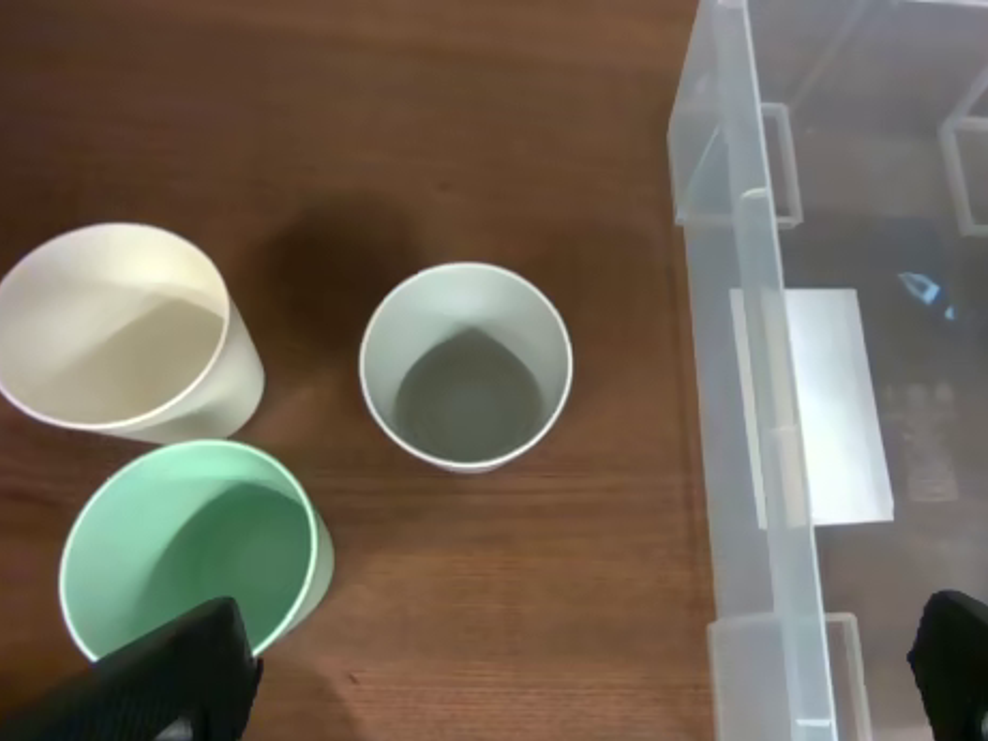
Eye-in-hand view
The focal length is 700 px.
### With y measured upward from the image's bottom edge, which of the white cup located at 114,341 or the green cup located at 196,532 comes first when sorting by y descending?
The white cup

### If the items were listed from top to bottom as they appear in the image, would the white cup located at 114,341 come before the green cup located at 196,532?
Yes

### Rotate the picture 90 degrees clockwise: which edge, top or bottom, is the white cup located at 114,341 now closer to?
Top

